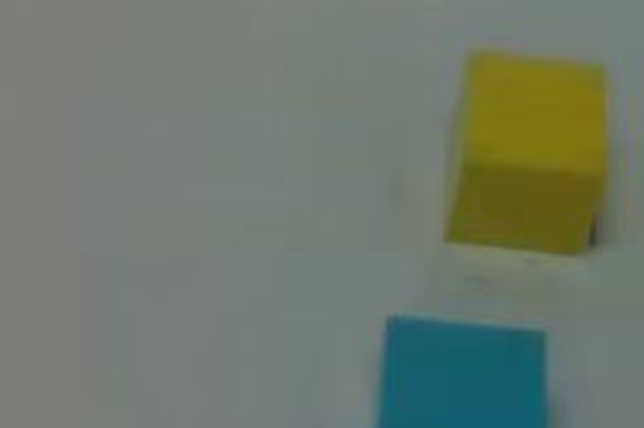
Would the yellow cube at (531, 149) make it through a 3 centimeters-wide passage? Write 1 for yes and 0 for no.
0
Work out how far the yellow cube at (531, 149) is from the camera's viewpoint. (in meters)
0.408 meters
